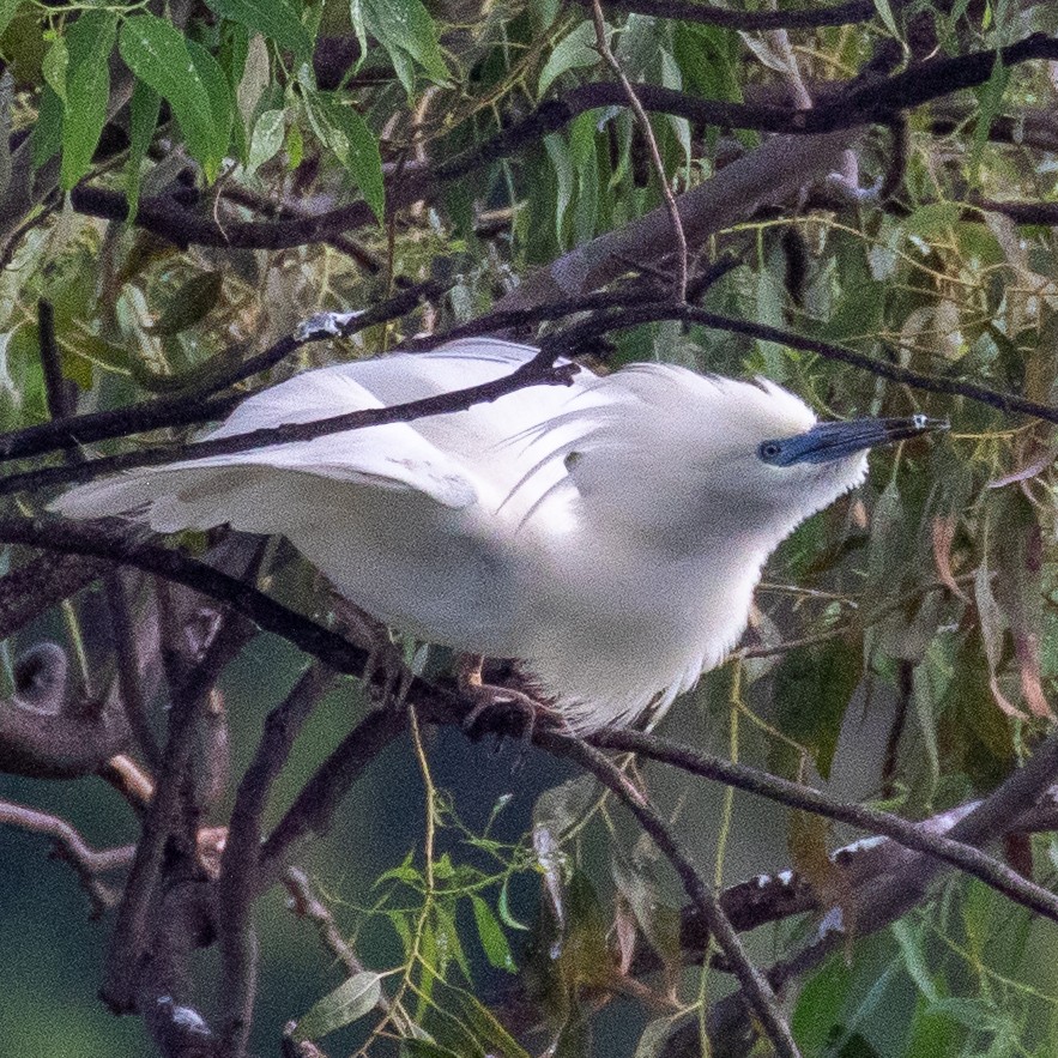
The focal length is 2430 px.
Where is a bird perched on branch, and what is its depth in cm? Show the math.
Pixel: (527, 513)
Opposite edges: (66, 495), (929, 429)
Apparent span = √((929 − 66)² + (495 − 429)²) = 866 px
Real span ≈ 43.2 cm
Depth = focal length × real span / apparent span = 2430 × 43.2 / 866 = 121.2 cm
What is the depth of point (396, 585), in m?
1.20
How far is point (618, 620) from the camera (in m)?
1.24
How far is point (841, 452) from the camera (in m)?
1.16
